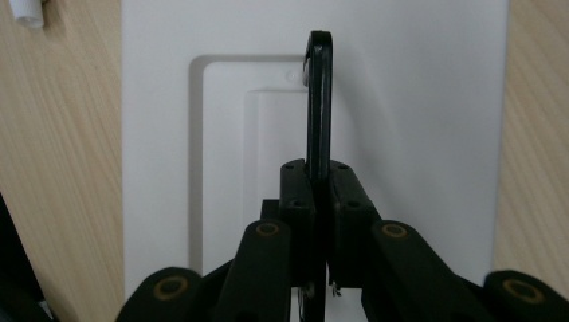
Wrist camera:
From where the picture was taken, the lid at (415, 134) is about 17.6 cm away.
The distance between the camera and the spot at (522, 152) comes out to 17.2 cm.
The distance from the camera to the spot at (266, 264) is 6.1 cm.
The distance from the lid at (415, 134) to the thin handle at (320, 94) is 11.0 cm.
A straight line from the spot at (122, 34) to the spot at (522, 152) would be 25.7 cm long.
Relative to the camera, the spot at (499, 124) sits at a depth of 17.2 cm.
